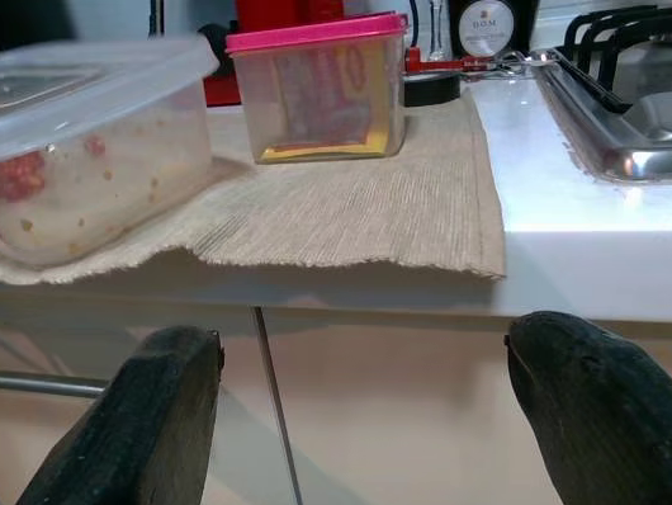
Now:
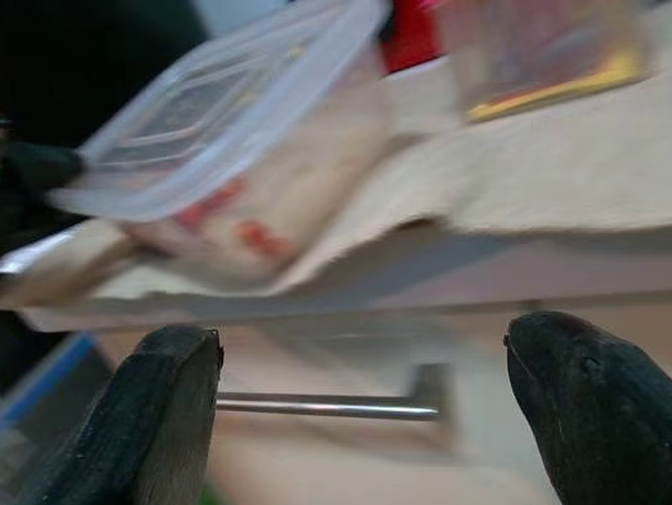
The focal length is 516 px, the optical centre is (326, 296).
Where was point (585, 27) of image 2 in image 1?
[352, 108]
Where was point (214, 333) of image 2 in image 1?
on the gripper
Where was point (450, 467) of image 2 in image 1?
hidden
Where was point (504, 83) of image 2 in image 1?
[294, 135]
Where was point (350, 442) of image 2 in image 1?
hidden
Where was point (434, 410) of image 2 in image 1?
hidden
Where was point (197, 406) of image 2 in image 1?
on the gripper
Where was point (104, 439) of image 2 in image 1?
on the gripper
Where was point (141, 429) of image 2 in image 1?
on the gripper
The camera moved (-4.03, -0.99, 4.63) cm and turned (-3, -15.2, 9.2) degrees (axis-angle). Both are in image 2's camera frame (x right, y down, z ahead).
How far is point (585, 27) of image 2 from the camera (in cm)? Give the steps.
In image 1: (352, 108)
Lens distortion: small
Without the rotation = (352, 108) rotated by (3, 15.2, -9.2) degrees = (460, 55)
Parallax in x = 460 - 585 = -125 px
Pixels from centre = 460 - 326 = 134 px
Depth = (focal length * move right - pixels from centre * move ahead) / parallax = (516 * (-4.03) - 134 * 4.63) / (-125) = (-2079.48 - 620.42) / (-125) = -2699.9 / (-125) = 21.6 cm
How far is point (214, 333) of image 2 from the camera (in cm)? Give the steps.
In image 1: it moves with the camera, so can't triangulate
Depth by eye: about 9.7 cm
